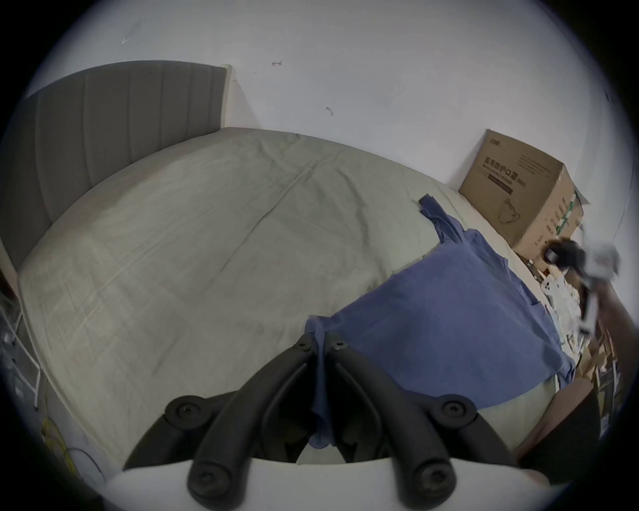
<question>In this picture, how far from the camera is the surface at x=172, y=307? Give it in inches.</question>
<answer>Approx. 5.2 in.</answer>
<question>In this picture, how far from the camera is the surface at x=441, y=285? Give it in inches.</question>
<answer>Approx. 9.0 in.</answer>
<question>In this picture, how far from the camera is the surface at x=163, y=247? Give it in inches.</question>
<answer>Approx. 6.9 in.</answer>
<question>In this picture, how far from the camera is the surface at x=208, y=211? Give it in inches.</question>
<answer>Approx. 9.4 in.</answer>
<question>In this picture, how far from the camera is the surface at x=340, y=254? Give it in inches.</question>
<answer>Approx. 9.2 in.</answer>
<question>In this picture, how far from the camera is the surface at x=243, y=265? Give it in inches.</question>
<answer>Approx. 7.4 in.</answer>
